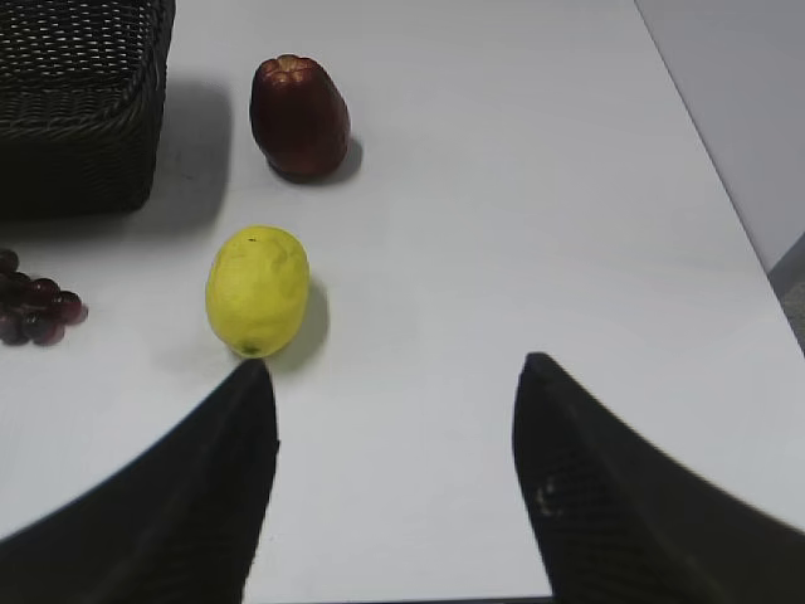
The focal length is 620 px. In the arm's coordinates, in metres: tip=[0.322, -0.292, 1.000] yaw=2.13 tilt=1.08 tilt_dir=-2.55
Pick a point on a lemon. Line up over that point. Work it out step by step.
Lemon: pixel (258, 287)
Spot straight below the gripper: (425, 601)
Error right in the image ≈ -0.076 m
Error up in the image ≈ 0.131 m
Image right, in the arm's axes = (cos(yaw), sin(yaw)) = (cos(2.13), sin(2.13)) = (-0.531, 0.848)
Image up, in the arm's axes = (-sin(yaw), cos(yaw)) = (-0.848, -0.531)
Move = error right · image right + error up · image up = -0.076 · (-0.531, 0.848) + 0.131 · (-0.848, -0.531) = (-0.071, -0.134) m
Target = tip + move = (0.322, -0.292) + (-0.071, -0.134) = (0.251, -0.426) m
Length of the move = √((-0.071)² + (-0.134)²) = 0.152 m
Lined up before the move (within 0.02 m)? 0.152 ≥ 0.02, so no
